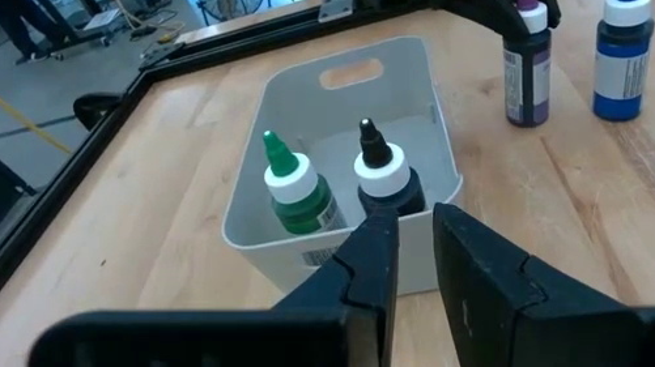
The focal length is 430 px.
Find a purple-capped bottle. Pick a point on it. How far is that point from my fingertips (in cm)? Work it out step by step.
Where the fingertips would meet: pixel (411, 215), depth ≈ 11.0 cm
Purple-capped bottle: pixel (527, 52), depth ≈ 30.9 cm
Forward = object depth − fingertip depth = 30.9 − 11.0 = 19.9 cm
Right of the fingertips ≈ 10.4 cm
Down from the fingertips ≈ -8.4 cm
Distance = √(forward² + right² + down²) = √(19.9² + 10.4² + (-8.4)²) = 24.0 cm
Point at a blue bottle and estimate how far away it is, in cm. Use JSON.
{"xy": [625, 26], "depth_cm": 27.8}
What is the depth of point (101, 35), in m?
3.681
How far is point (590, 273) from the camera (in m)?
0.243
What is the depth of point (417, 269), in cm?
24.4
